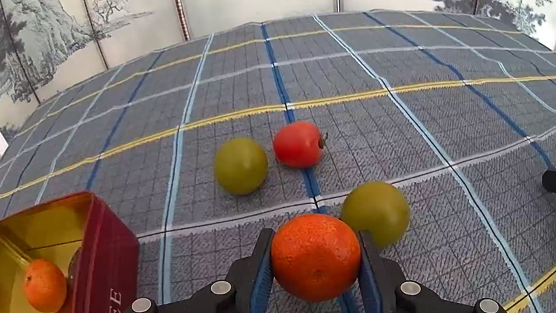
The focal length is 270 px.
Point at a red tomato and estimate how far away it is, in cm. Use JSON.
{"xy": [299, 143], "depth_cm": 17.3}
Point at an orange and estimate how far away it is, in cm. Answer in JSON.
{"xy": [316, 252], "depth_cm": 9.0}
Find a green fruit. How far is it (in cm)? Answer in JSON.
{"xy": [374, 206], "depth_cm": 12.7}
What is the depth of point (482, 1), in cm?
67.4
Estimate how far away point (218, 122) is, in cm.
23.7
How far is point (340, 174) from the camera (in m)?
0.183
